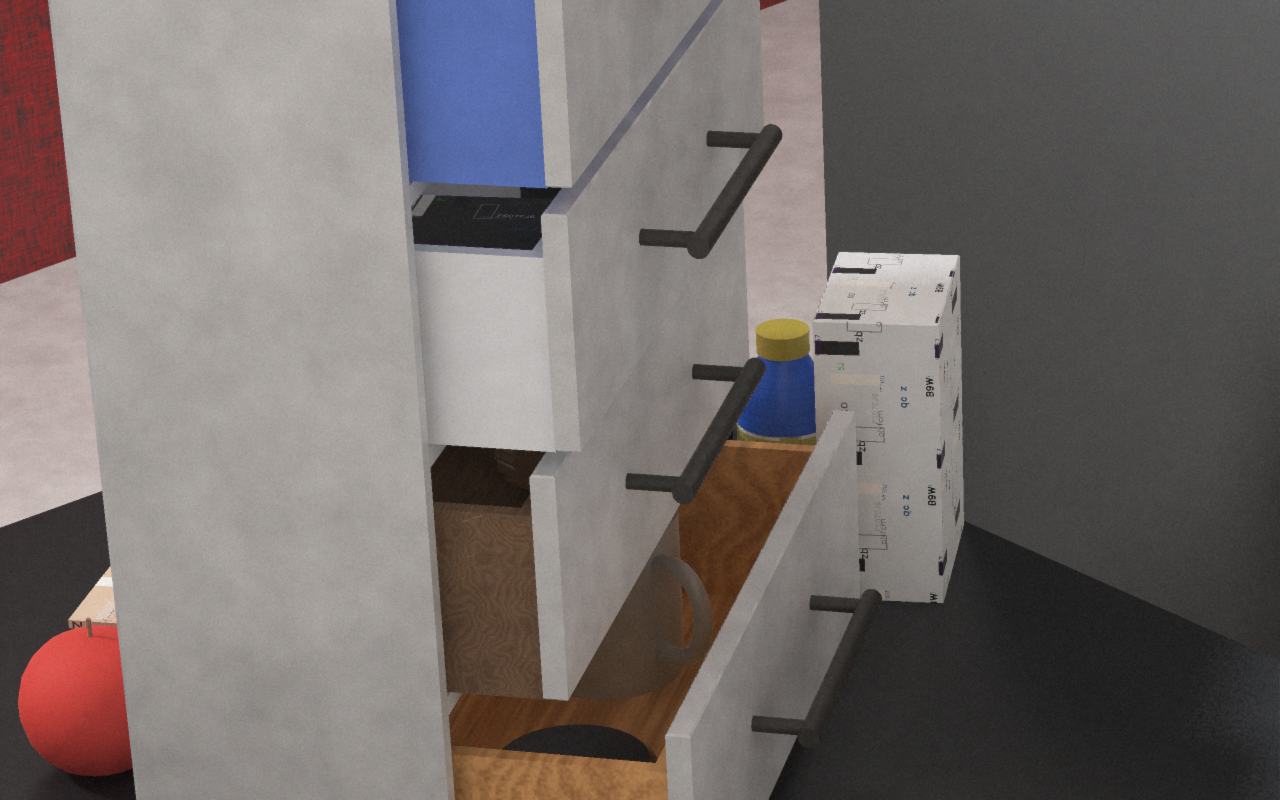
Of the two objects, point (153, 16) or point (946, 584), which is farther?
point (946, 584)

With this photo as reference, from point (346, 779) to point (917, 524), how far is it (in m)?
0.45

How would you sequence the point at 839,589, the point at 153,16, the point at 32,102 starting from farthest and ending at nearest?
the point at 32,102, the point at 839,589, the point at 153,16

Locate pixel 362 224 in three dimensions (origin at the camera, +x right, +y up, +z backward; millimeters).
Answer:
(-122, 77, -1778)

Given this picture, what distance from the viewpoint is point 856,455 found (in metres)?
2.21

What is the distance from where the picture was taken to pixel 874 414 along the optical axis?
2203 millimetres

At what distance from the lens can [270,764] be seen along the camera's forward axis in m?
1.91

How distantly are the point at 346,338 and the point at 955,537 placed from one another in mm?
585

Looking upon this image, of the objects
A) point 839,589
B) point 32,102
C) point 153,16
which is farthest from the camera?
point 32,102

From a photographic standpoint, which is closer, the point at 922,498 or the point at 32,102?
the point at 922,498

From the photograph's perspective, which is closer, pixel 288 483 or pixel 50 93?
pixel 288 483

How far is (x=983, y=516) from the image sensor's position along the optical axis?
2736mm

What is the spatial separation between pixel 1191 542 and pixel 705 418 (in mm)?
585

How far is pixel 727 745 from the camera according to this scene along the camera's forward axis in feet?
6.34

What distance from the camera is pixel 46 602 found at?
2295 mm

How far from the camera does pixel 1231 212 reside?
2.46 m

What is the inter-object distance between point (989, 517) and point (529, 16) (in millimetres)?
1063

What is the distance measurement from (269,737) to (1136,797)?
1.464 ft

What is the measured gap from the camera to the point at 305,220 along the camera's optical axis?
1.78 m

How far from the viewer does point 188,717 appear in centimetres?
190.8

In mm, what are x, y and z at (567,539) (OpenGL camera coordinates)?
(-33, -64, -1849)

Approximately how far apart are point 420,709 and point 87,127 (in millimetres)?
310

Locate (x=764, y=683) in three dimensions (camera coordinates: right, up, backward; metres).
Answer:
(0.061, -0.140, -2.005)
